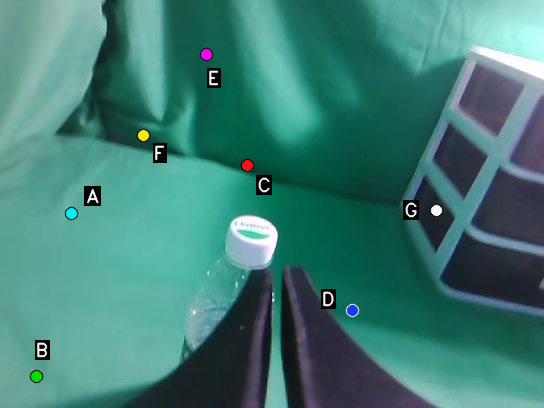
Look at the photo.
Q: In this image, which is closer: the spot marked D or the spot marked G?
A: The spot marked D
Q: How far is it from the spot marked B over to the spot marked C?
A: About 46.7 cm
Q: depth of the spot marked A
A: About 52.5 cm
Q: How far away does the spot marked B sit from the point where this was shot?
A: About 33.4 cm
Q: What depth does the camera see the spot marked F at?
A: About 71.1 cm
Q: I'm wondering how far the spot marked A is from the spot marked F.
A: About 22.4 cm
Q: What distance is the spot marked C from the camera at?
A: About 73.5 cm
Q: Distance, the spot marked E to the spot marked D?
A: About 43.6 cm
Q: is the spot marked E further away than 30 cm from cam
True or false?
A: True
